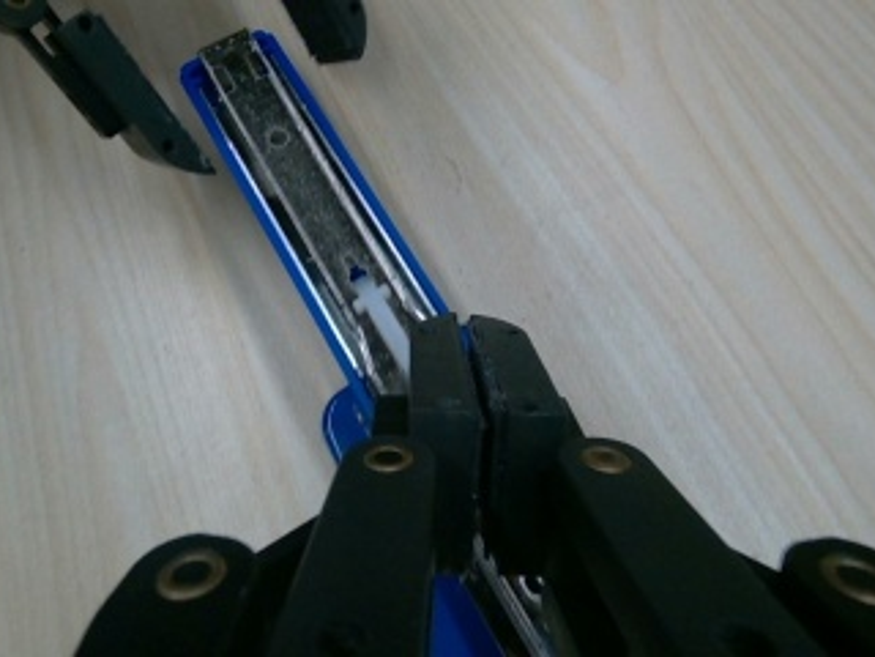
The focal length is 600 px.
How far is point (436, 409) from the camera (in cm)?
7.6
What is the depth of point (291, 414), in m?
0.151
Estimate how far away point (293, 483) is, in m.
0.146
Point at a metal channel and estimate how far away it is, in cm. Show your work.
Location: (370, 294)
Edge pixels: (280, 234), (356, 189)
Span in the image = √((356 − 280)² + (234 − 189)²) = 88 px
True span ≈ 2.0 cm
Depth = focal length × true span ÷ span in the image = 600 × 2.0 ÷ 88 = 13.6 cm
